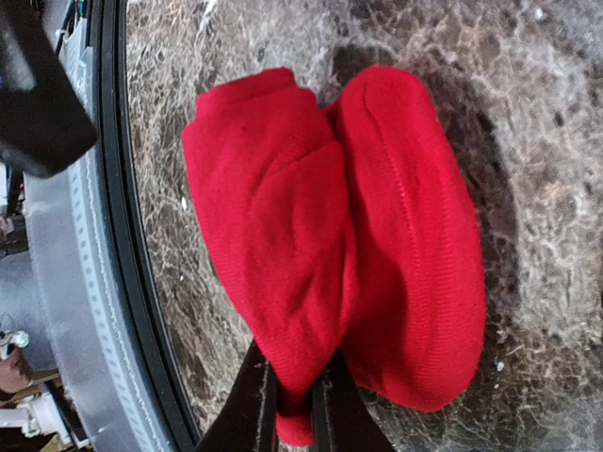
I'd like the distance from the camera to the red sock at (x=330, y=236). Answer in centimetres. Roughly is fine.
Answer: Maybe 6 centimetres.
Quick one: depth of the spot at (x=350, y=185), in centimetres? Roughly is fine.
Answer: About 7 centimetres from the camera.
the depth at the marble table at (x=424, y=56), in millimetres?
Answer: Estimated at 67 millimetres.
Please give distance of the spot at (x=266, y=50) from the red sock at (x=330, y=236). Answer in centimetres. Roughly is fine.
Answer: That's roughly 7 centimetres.
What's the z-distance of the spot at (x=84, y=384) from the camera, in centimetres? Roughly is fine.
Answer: 32 centimetres or so.
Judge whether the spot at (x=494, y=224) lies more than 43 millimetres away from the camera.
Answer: Yes.
